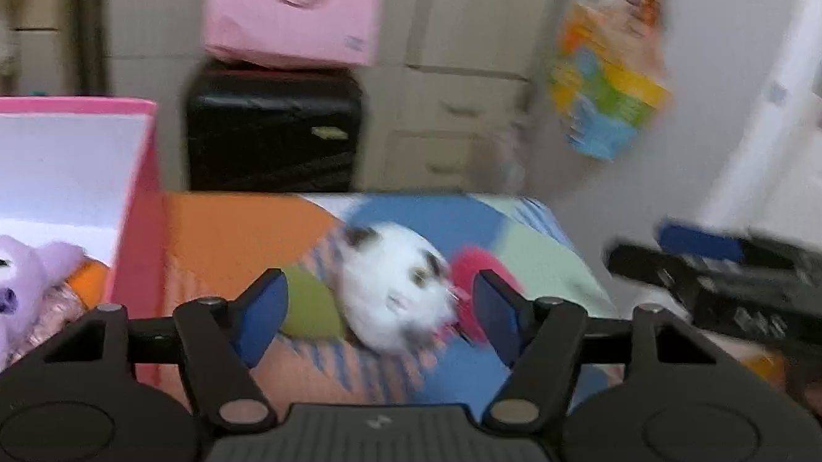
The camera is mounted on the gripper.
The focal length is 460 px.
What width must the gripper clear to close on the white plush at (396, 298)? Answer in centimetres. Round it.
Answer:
7
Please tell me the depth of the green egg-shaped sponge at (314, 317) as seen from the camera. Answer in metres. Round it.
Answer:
0.26
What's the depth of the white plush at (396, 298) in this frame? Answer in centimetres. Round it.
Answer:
25
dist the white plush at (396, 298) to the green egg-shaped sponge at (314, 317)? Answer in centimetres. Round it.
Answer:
5
